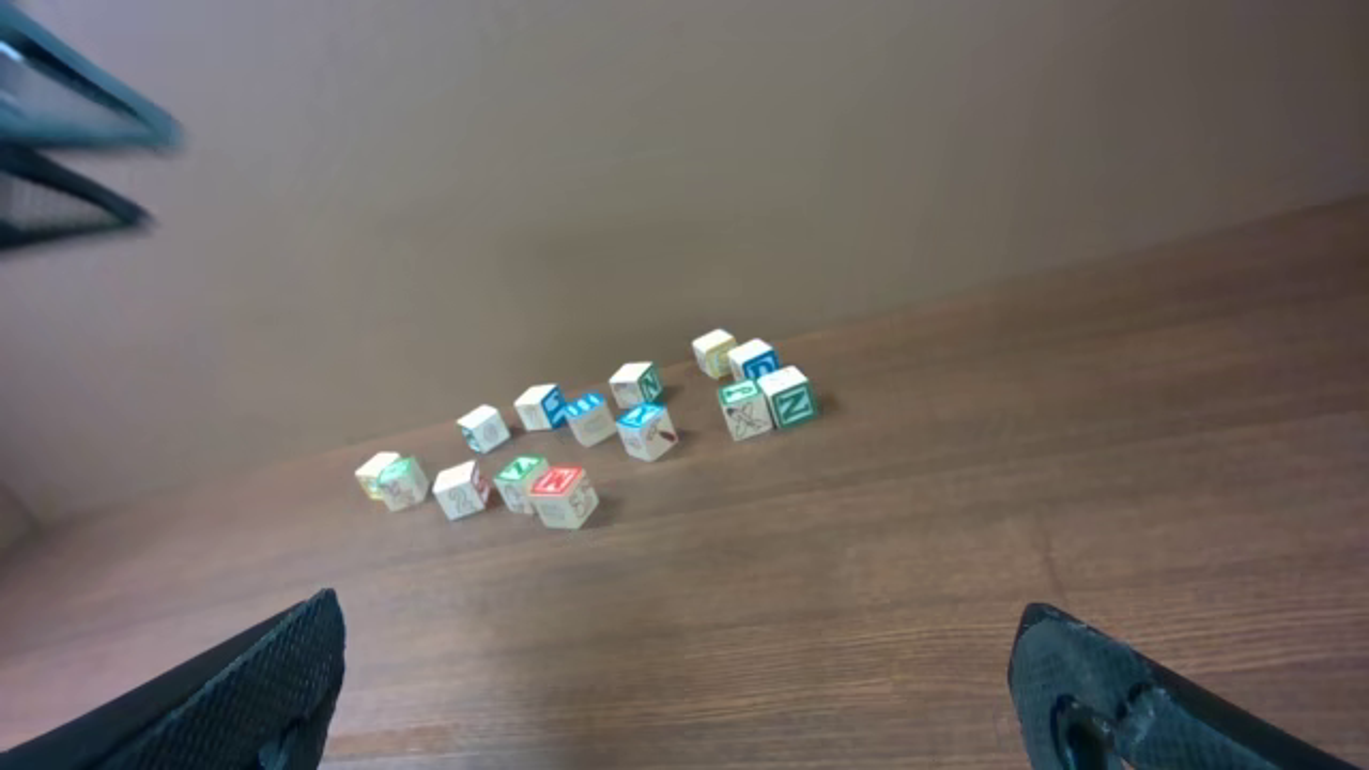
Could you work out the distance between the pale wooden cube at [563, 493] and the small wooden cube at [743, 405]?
13.6 cm

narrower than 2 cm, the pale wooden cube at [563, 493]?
no

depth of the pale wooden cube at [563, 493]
45.4 cm

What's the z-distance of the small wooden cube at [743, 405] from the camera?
48.5 cm

